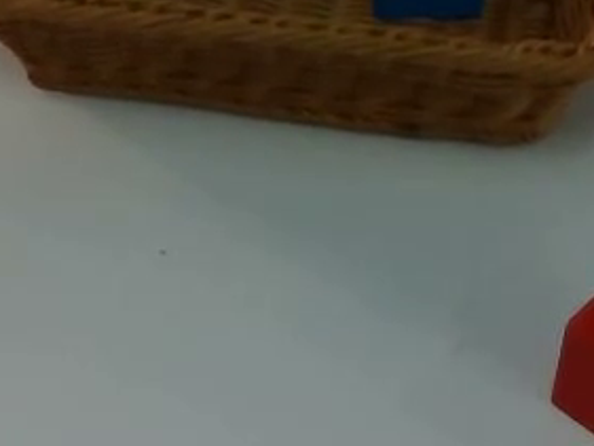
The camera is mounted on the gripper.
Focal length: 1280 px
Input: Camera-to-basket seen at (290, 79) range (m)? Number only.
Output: 0.540
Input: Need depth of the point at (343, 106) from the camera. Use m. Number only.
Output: 0.552
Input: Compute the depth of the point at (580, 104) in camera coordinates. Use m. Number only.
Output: 0.579
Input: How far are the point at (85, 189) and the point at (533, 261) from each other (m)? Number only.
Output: 0.189
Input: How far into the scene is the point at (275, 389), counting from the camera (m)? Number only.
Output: 0.474
